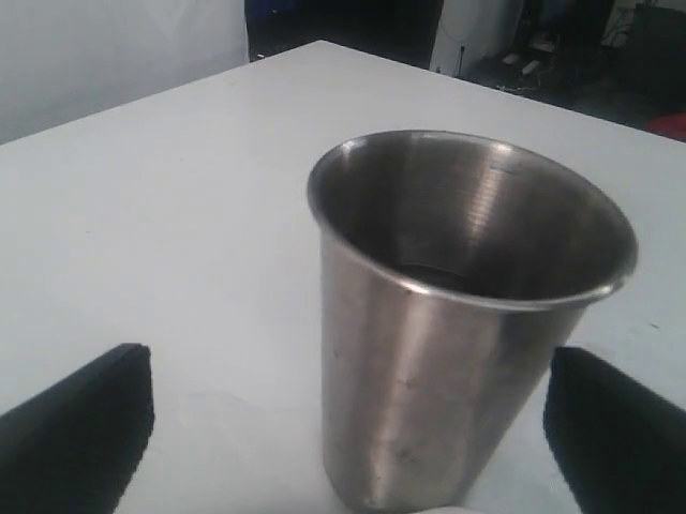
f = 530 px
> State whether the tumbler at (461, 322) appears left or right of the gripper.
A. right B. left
A
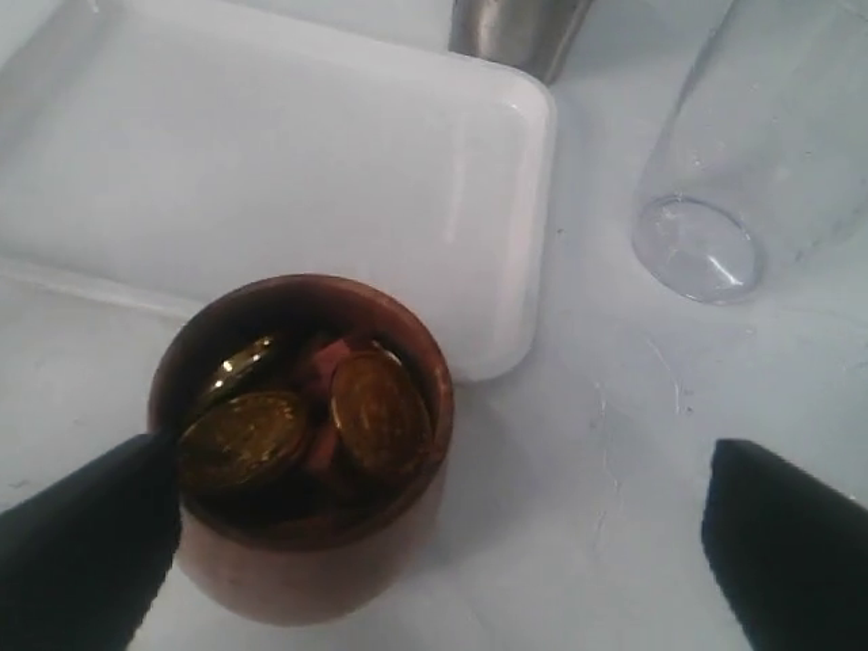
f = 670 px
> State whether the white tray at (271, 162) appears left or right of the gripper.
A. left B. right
A
